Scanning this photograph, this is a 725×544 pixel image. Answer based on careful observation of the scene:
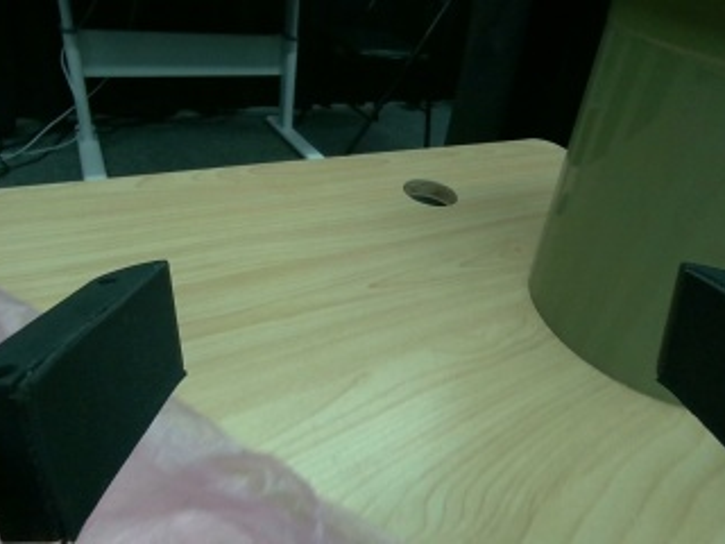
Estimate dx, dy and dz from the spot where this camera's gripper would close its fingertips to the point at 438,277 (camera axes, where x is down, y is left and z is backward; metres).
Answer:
(-0.004, -0.039, -0.225)

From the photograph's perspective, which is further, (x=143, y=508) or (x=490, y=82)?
(x=490, y=82)

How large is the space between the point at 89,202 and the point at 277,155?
1.66 metres

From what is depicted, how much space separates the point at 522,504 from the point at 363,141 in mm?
2090

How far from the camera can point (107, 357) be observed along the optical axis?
71 millimetres

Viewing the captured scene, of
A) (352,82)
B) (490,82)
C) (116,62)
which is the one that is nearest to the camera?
(490,82)

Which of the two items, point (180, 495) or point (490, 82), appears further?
point (490, 82)

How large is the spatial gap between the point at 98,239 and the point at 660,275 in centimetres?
32.6

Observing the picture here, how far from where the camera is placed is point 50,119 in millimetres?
1817

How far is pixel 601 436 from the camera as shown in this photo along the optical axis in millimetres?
248

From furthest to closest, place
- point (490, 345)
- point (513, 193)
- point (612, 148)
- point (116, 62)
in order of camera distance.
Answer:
point (116, 62) → point (513, 193) → point (490, 345) → point (612, 148)

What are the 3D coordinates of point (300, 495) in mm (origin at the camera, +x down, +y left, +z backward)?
(91, 25, -200)

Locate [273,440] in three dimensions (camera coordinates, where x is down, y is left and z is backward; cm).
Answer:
(7.5, 3.9, -21.9)

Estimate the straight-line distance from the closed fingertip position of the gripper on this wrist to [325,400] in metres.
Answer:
0.14

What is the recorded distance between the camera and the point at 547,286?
1.023 ft

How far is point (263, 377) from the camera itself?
0.810ft

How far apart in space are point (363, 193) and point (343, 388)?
214 mm

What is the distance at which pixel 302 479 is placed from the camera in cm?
20.6

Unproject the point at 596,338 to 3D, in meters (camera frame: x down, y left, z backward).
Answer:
(0.039, -0.136, -0.280)

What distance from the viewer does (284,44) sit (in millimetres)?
1915

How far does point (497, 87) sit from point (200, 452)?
1.45 meters

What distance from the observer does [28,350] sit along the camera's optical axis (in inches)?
2.42

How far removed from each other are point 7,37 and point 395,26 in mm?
1506

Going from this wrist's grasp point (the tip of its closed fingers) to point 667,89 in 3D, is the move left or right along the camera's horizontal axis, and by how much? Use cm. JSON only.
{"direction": "right", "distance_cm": 12.3}

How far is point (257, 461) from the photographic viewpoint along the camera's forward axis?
0.688ft

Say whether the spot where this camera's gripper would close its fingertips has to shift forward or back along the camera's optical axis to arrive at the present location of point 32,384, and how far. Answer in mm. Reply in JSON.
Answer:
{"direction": "back", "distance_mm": 57}

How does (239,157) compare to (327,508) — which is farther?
(239,157)
